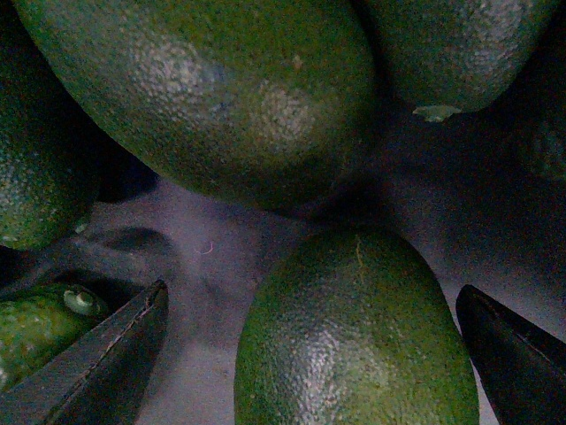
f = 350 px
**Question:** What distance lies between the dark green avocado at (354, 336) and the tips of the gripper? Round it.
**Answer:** 3cm.

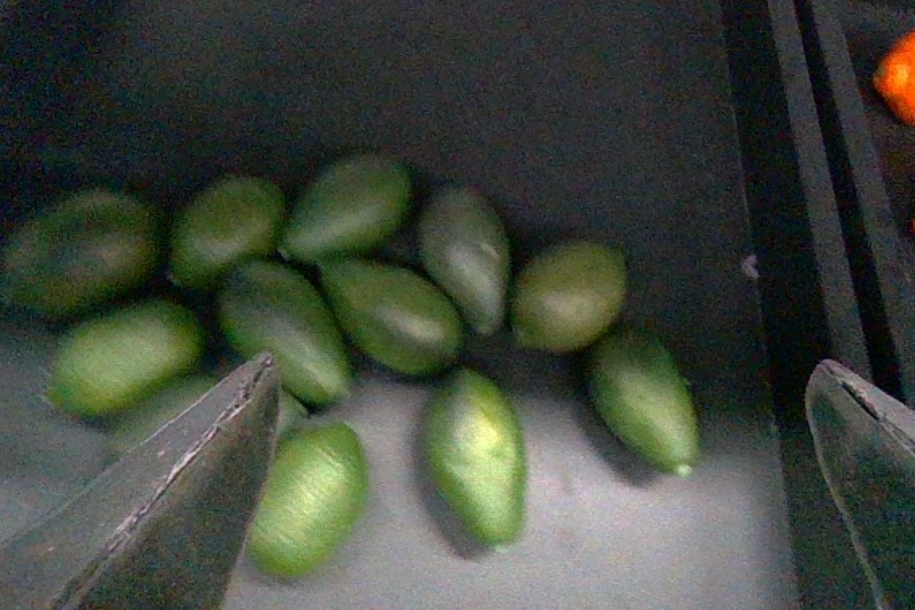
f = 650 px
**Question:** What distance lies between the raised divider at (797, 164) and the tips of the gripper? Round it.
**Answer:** 45cm.

